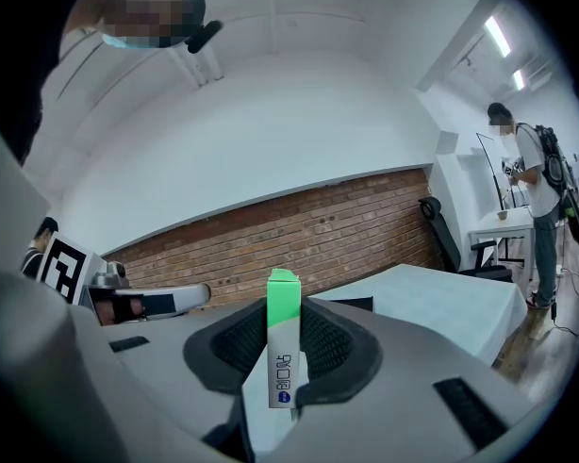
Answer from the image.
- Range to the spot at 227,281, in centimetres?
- ~89.0 centimetres
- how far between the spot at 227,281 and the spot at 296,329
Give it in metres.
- ~0.943 metres
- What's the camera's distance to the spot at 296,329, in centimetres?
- ~8.9 centimetres
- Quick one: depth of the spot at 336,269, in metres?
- ~0.910 metres
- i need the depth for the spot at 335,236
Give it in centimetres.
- ~92.4 centimetres
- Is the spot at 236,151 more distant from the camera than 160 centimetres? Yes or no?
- no
